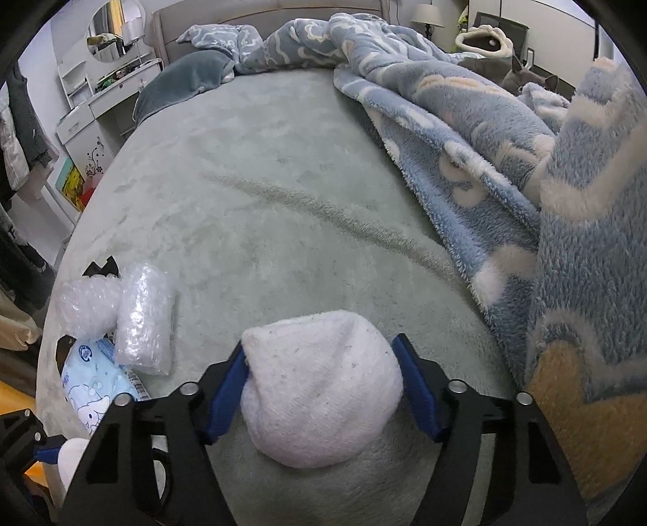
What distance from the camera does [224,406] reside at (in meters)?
0.07

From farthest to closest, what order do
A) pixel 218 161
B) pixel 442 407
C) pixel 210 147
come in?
pixel 210 147 → pixel 218 161 → pixel 442 407

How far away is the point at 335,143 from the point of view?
248mm

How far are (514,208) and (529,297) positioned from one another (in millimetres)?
52

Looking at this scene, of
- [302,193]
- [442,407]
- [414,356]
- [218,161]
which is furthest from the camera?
[218,161]

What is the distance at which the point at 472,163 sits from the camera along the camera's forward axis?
131 mm

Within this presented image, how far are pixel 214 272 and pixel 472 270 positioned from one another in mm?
164

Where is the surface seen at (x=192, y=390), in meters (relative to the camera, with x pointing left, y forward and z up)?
(0.044, 0.069, -0.040)

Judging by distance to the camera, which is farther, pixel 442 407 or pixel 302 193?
pixel 302 193

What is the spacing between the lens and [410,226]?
6.56 inches

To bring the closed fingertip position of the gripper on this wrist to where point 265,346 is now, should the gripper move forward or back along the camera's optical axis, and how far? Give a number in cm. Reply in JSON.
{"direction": "back", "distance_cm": 4.7}

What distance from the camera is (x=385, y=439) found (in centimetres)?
9.4

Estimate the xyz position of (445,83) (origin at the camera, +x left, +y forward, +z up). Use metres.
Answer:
(-0.118, 0.164, 0.182)

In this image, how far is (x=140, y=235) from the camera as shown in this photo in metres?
0.19

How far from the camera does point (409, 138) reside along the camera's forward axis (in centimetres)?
18.9

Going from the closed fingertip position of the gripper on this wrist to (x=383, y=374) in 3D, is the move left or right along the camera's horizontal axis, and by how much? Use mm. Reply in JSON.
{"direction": "right", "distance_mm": 20}

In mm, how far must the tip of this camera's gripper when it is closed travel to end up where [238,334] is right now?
49

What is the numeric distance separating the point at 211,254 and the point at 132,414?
0.423 feet

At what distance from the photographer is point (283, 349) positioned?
8.1cm

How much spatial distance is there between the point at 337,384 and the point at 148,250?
194 mm

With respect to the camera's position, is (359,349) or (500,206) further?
(500,206)

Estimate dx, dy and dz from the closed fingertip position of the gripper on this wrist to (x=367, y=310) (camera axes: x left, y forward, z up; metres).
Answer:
(-0.024, 0.006, 0.016)

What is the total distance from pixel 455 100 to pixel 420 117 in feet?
0.13

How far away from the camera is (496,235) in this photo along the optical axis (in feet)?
0.40

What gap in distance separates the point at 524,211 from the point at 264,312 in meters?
0.16

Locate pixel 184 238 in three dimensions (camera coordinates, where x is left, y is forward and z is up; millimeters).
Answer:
(113, 180, 28)
